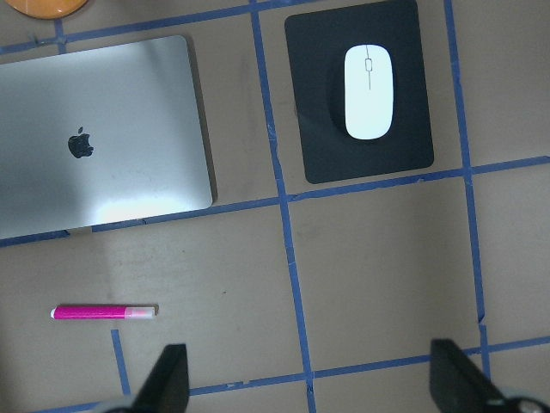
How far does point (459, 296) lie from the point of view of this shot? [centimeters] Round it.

Estimated at 52 cm.

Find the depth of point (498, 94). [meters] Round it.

Somewhere near 0.49 m.

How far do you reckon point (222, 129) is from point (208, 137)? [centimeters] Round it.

Estimated: 2 cm.

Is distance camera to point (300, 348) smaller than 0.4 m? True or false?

false

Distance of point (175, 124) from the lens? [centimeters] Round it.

Roughly 49 cm from the viewpoint.

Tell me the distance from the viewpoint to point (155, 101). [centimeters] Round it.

It's 49 cm away.

